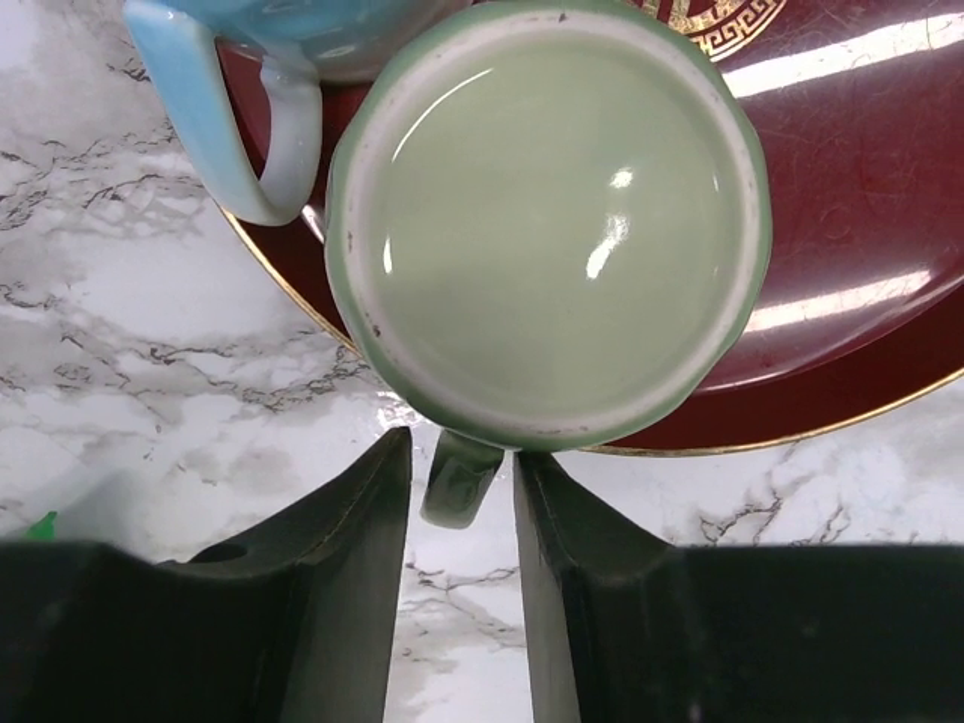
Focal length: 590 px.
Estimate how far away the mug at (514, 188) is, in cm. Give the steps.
Physical size ≈ 7.6 cm
Opposite edges: (429, 30), (644, 426)
Size in the image = sqrt((644 - 429)^2 + (426 - 30)^2) = 451 px
Distance = focal length * physical size / size in the image = 590 * 7.6 / 451 = 9.9 cm
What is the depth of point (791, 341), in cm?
19.8
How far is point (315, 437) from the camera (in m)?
0.23
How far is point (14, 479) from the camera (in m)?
0.24
